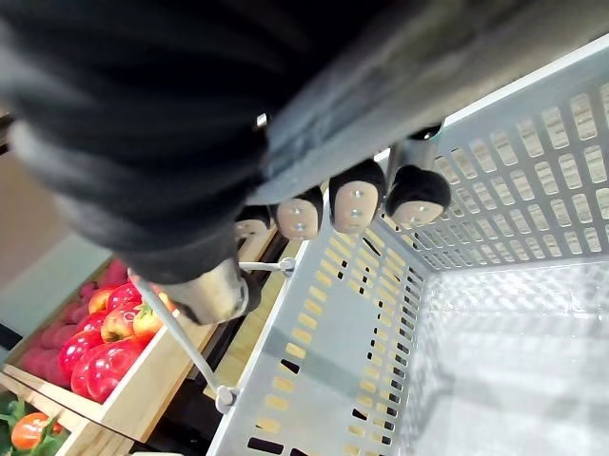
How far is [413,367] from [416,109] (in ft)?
1.040

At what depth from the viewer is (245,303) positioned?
101 millimetres

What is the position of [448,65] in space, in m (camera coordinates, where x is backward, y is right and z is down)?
(-0.046, 0.024, -0.028)

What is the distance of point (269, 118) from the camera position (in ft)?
0.206

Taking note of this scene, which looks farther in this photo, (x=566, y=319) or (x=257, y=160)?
(x=566, y=319)

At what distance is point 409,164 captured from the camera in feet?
0.337

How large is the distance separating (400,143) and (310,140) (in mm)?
57

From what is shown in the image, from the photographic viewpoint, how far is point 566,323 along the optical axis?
238mm

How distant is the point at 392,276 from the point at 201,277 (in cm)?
28.0

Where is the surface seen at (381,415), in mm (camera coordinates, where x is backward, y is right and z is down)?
(-271, 79, 166)

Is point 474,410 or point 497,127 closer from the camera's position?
point 497,127

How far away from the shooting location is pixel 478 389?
260mm

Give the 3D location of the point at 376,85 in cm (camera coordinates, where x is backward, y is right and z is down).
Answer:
(-5.0, 1.4, -2.7)

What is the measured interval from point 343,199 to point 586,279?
10.80 inches

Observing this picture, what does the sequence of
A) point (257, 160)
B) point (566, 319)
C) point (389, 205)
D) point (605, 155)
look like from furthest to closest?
point (566, 319), point (605, 155), point (389, 205), point (257, 160)

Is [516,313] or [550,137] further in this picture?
[516,313]

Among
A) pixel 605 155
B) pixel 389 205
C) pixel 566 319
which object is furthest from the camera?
pixel 566 319

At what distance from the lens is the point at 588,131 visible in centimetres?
16.3

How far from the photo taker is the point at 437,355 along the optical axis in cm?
29.8

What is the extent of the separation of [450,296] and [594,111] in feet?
0.706

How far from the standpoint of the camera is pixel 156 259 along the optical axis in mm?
69

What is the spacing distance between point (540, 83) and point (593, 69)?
0.87 inches

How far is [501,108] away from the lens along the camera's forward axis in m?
0.173
